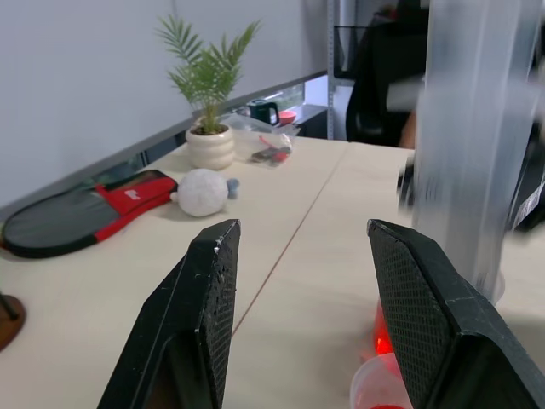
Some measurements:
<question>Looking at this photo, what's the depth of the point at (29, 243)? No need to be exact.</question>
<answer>46 cm</answer>
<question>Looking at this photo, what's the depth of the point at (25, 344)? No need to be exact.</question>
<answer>33 cm</answer>
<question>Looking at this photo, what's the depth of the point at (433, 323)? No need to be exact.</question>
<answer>6 cm</answer>
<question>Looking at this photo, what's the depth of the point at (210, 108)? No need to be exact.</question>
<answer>65 cm</answer>
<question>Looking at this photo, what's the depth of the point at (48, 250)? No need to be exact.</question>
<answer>45 cm</answer>
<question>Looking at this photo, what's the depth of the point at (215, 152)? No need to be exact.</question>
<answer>65 cm</answer>
